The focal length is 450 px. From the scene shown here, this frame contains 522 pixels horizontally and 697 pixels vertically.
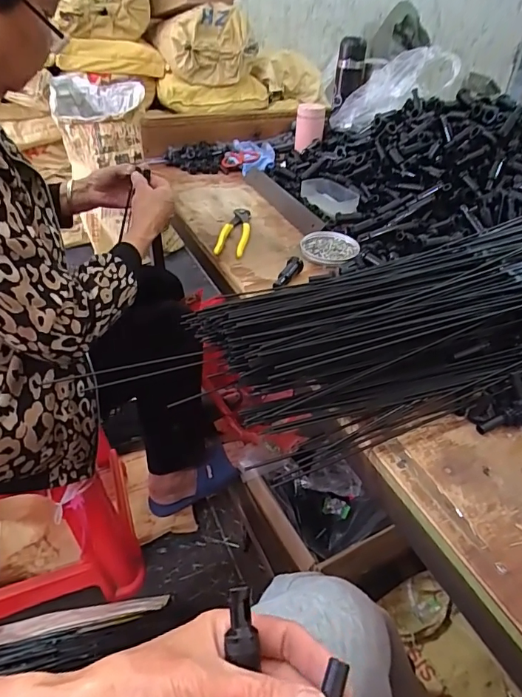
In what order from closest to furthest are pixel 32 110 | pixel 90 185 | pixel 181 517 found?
pixel 90 185, pixel 181 517, pixel 32 110

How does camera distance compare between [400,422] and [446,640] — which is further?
[446,640]

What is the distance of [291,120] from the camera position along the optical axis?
3.615ft

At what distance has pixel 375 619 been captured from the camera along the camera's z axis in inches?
14.74

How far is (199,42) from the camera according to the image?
1809 millimetres

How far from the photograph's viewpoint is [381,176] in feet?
2.69

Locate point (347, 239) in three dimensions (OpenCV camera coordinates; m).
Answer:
(0.138, -0.175, 0.729)

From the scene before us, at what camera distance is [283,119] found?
1.10 metres

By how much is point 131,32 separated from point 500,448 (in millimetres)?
2216

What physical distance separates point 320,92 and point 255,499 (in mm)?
1922

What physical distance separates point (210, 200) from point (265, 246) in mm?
208

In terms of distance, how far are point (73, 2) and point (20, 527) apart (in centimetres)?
183.2

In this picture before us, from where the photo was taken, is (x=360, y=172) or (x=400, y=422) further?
(x=360, y=172)

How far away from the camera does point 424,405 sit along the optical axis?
45.2 centimetres

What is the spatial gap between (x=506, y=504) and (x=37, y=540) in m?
1.05

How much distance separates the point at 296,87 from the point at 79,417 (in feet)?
6.22

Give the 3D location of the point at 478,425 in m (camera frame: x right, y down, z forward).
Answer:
(0.209, 0.074, 0.437)

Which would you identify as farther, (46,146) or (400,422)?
(46,146)

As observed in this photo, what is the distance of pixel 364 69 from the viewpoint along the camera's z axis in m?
1.07

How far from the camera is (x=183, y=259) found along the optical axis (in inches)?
85.36

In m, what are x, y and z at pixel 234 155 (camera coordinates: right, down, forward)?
(-0.058, -0.429, 1.012)

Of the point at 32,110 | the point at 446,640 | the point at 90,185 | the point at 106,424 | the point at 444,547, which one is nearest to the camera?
the point at 444,547

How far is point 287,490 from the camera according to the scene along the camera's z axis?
3.270ft
